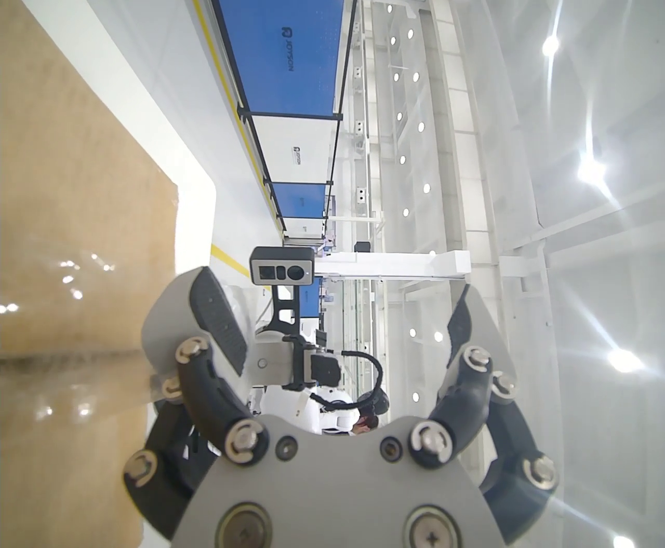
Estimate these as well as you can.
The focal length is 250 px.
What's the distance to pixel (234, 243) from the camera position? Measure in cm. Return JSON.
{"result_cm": 271.1}

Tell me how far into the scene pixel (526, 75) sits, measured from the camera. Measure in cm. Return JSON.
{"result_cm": 389.4}

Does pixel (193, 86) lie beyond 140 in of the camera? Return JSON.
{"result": false}

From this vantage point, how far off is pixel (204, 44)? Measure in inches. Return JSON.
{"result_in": 68.8}

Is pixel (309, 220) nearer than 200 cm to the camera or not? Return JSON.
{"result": false}

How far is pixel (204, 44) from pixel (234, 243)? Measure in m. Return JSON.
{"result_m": 1.697}

